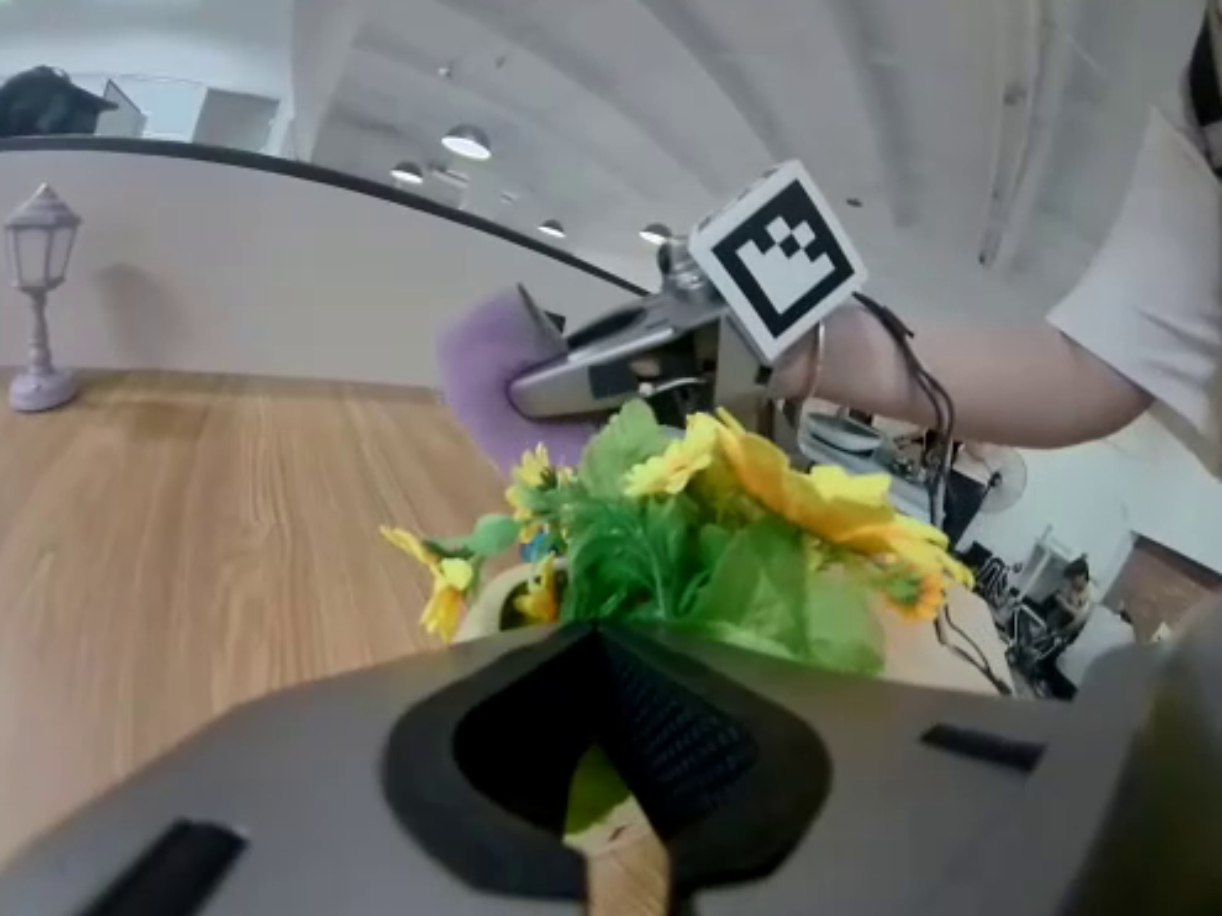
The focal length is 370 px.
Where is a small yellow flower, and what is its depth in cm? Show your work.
Location: (689, 455)
Edge pixels: (637, 497), (717, 424)
Span in the image = sqrt((717 - 637)^2 + (497 - 424)^2) = 108 px
Physical span ≈ 3.7 cm
Distance from the camera = focal length * physical span / span in the image = 370 * 3.7 / 108 = 12.7 cm
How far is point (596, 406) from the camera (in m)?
0.201
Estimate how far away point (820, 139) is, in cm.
281.5
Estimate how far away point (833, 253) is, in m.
0.140
